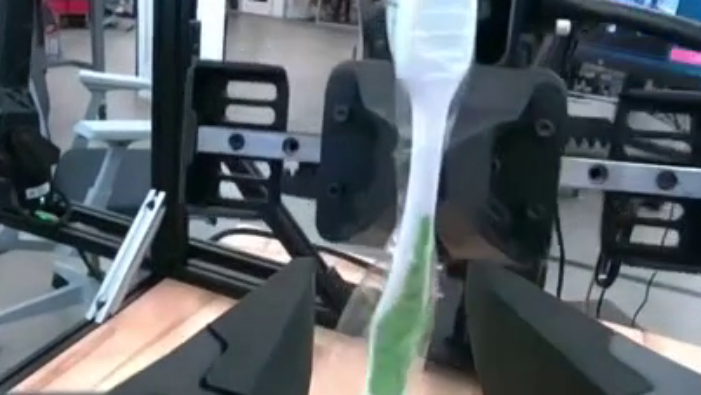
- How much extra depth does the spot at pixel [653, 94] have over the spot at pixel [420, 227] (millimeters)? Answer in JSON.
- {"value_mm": 76}
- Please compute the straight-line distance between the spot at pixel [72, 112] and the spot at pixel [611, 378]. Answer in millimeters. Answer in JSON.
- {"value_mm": 3728}
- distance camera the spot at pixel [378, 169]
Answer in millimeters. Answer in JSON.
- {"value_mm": 181}
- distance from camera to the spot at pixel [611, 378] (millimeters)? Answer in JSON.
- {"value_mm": 62}
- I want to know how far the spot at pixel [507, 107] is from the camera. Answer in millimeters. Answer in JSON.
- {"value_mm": 165}
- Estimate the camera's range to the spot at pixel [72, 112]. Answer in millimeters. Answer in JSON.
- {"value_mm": 3335}
